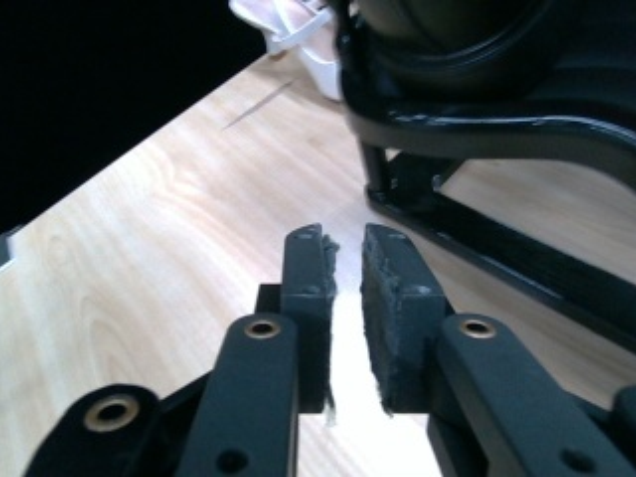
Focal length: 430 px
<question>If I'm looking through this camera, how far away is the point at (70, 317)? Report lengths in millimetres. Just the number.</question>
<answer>324</answer>
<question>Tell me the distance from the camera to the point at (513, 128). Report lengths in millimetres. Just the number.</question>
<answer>168</answer>
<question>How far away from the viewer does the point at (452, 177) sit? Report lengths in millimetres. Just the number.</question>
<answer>300</answer>
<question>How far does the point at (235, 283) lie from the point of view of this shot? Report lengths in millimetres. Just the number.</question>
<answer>299</answer>
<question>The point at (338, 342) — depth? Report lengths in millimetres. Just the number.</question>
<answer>250</answer>
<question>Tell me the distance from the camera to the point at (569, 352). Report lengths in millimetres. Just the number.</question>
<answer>214</answer>
